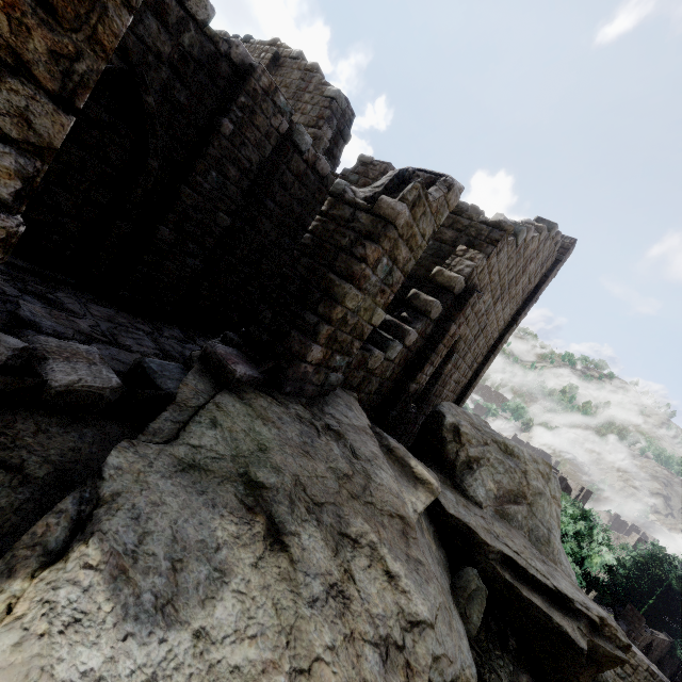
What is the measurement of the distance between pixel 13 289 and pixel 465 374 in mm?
15834

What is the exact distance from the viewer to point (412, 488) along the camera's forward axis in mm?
5777

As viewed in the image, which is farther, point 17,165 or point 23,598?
point 17,165

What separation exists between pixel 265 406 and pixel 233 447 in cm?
114

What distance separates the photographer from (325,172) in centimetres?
1024

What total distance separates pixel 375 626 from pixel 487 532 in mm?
6463

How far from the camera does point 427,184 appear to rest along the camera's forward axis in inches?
229

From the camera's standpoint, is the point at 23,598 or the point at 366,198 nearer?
the point at 23,598

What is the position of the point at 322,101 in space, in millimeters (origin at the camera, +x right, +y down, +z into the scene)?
(-784, -10063, 14344)

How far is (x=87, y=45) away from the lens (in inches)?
72.6

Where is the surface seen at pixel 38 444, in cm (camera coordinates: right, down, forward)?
(-233, 80, 263)

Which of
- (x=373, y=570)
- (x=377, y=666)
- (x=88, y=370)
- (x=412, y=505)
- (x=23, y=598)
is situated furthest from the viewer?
(x=412, y=505)

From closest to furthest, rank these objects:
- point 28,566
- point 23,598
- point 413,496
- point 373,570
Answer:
point 23,598, point 28,566, point 373,570, point 413,496

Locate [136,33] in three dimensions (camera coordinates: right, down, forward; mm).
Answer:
(-3492, -5261, 5836)

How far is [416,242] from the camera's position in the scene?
5504 mm

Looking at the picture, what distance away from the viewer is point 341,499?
350 centimetres

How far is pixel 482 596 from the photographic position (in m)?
6.50

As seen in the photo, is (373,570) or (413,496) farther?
(413,496)

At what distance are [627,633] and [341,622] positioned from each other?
4165 cm

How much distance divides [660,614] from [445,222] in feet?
159

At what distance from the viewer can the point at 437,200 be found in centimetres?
532

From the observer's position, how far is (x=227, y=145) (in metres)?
7.51

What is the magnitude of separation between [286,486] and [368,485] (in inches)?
47.5
